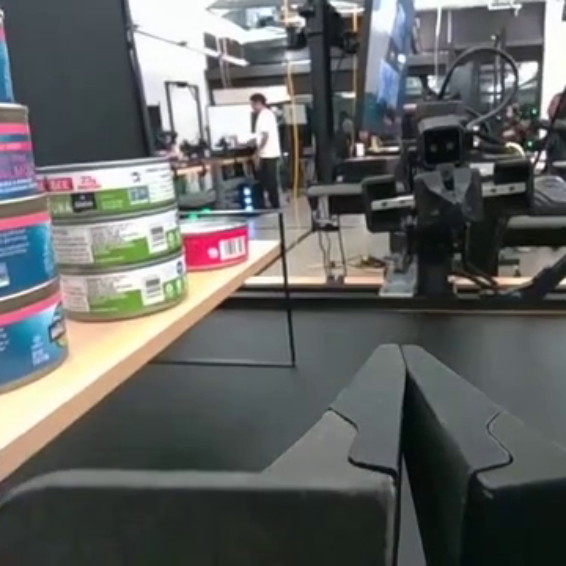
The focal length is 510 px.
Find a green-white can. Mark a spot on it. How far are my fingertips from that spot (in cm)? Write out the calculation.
Where the fingertips would meet: pixel (398, 378), depth ≈ 11.0 cm
Green-white can: pixel (129, 291), depth ≈ 32.1 cm
Forward = object depth - fingertip depth = 32.1 - 11.0 = 21.1 cm
Right of the fingertips ≈ -15.1 cm
Down from the fingertips ≈ -1.7 cm
Total distance = sqrt(forward^2 + right^2 + down^2) = sqrt(21.1^2 + (-15.1)^2 + (-1.7)^2) = 26.0 cm
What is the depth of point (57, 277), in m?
0.256
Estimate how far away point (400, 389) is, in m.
0.084
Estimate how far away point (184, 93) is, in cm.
541.5
